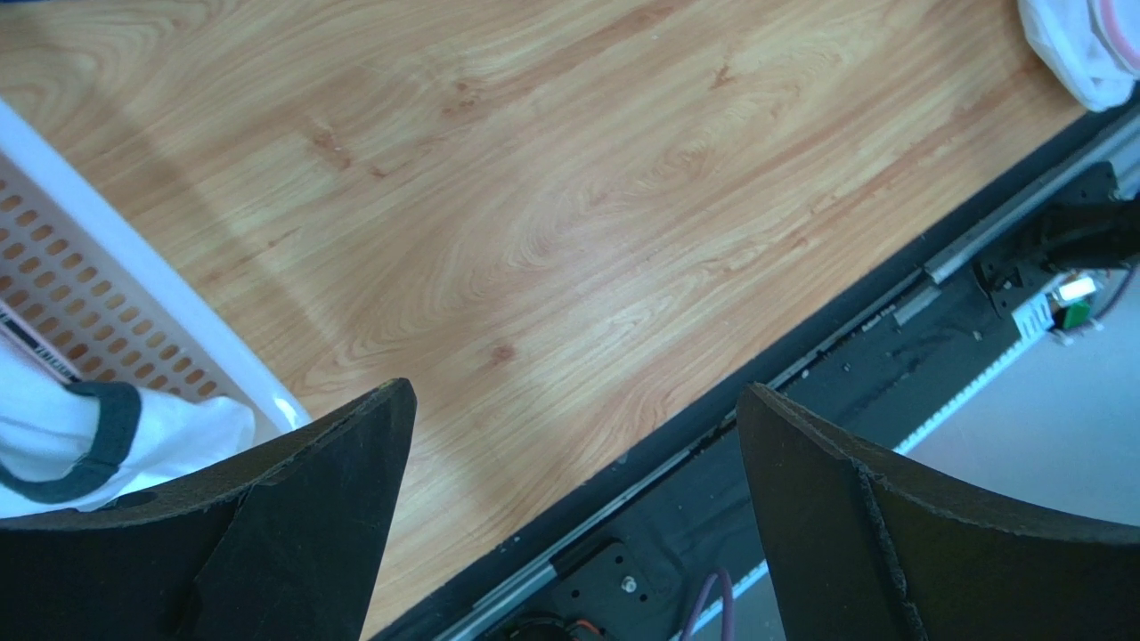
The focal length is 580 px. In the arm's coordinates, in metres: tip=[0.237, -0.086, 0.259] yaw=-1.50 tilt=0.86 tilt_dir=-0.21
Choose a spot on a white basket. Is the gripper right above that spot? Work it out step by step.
White basket: at (89, 283)
Spot straight below the gripper: (461, 332)
Gap right in the picture: about -0.203 m
Gap up in the picture: about 0.029 m
Picture right, in the arm's axes = (cos(yaw), sin(yaw)) = (cos(-1.50), sin(-1.50)) = (0.071, -0.997)
Picture up, in the arm's axes = (-sin(yaw), cos(yaw)) = (0.997, 0.071)
Move = gap right * picture right + gap up * picture up = -0.203 * (0.071, -0.997) + 0.029 * (0.997, 0.071) = (0.015, 0.204) m
Goal = tip + move = (0.237, -0.086) + (0.015, 0.204) = (0.252, 0.118) m
Distance to move = sqrt(0.015^2 + 0.204^2) = 0.205 m
Lined up (within 0.02 m)? 0.205 >= 0.02, so no
